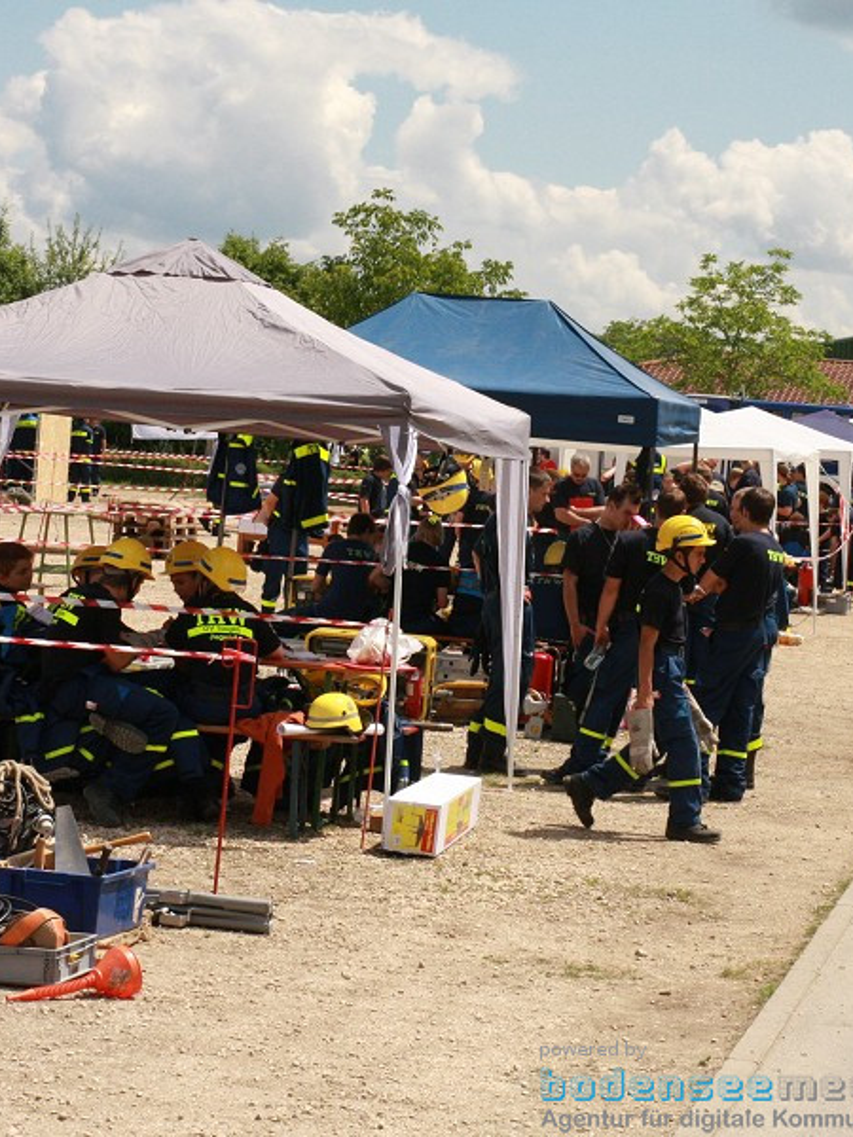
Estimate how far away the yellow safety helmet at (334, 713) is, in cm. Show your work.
Opposite edges: (304, 721), (362, 721)
Actual span ≈ 28.8 cm
Apparent span = 362 - 304 = 58 px
Focal length ≈ 2000 px
Distance from the camera = focal length × actual span / apparent span = 2000 × 28.8 / 58 = 993.1 cm
